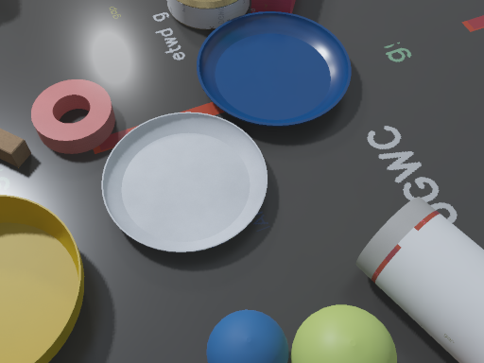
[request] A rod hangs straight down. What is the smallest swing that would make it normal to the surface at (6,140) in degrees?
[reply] 0 deg
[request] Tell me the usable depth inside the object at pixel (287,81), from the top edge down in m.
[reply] 0.013 m
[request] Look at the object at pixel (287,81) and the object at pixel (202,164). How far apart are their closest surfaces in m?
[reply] 0.006 m
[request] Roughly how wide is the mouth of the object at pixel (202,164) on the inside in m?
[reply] 0.131 m
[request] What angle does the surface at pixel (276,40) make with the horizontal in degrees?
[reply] 0 deg
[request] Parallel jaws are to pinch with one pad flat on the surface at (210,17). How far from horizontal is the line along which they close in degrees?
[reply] 0 deg
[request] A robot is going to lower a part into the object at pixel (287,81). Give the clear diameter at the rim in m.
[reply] 0.137 m
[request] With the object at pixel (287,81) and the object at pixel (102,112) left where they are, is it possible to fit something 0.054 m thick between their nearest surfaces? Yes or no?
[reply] Yes
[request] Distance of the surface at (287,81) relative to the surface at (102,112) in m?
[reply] 0.171 m
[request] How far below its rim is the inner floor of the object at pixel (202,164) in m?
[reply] 0.012 m
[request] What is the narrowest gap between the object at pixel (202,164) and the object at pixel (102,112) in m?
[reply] 0.020 m
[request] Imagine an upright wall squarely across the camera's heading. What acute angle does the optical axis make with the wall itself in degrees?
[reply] 32 deg
